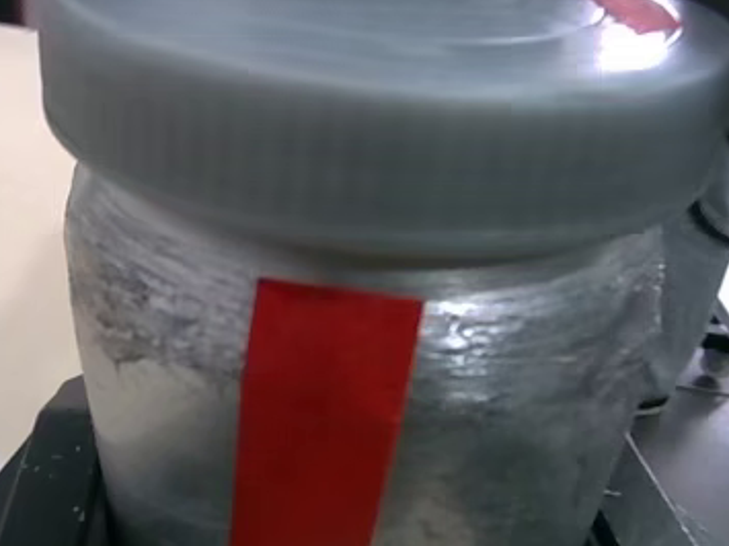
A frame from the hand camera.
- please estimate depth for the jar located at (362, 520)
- 6 cm.
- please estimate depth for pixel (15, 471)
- 7 cm.
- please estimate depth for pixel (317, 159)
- 5 cm.
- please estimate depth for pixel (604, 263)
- 6 cm.
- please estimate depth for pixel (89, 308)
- 6 cm.
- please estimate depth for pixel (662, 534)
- 7 cm.
